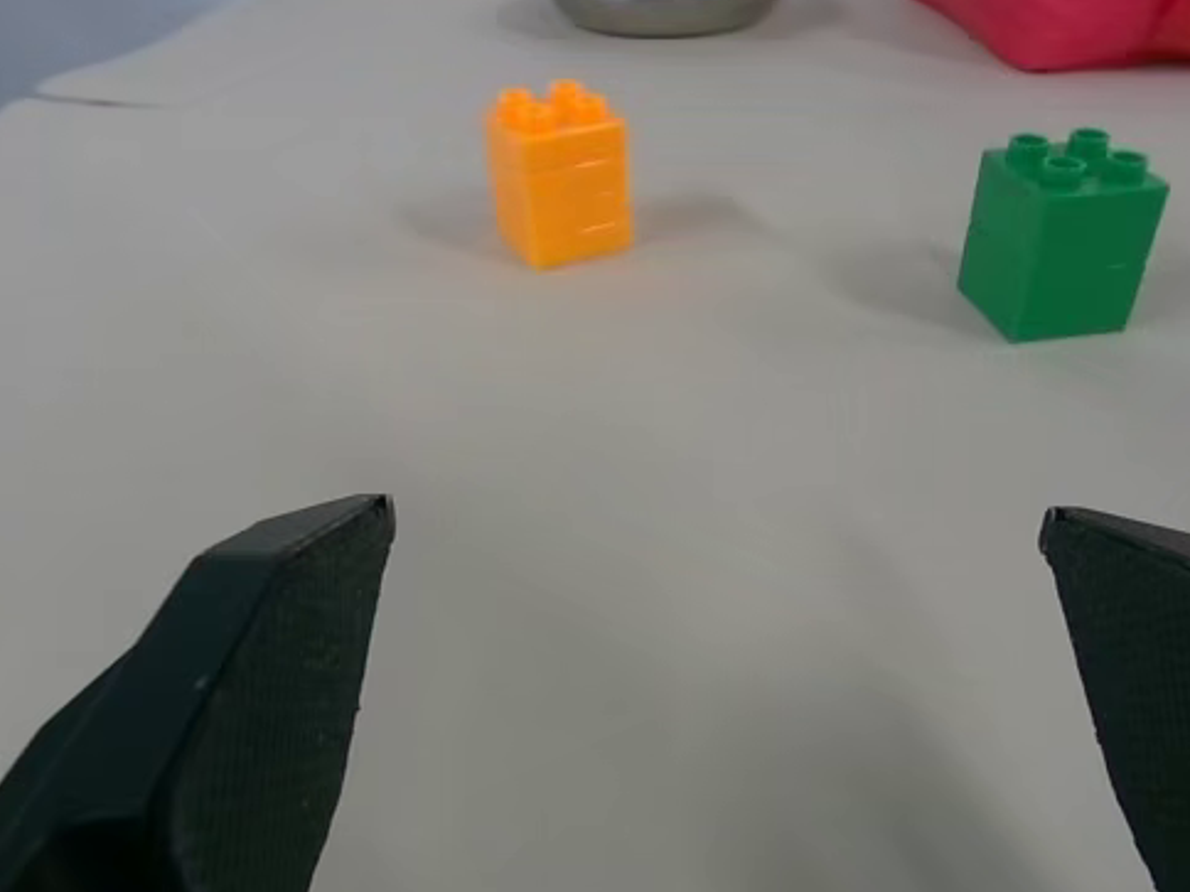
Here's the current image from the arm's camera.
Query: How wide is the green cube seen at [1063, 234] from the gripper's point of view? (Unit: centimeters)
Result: The green cube seen at [1063, 234]: about 4.4 centimeters.
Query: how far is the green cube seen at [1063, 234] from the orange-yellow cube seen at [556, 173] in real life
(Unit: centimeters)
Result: Looks like 13.2 centimeters.
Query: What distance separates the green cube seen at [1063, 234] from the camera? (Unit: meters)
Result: About 0.222 meters from the camera.
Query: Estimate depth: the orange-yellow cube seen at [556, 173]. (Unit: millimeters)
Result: Depth: 267 millimeters.
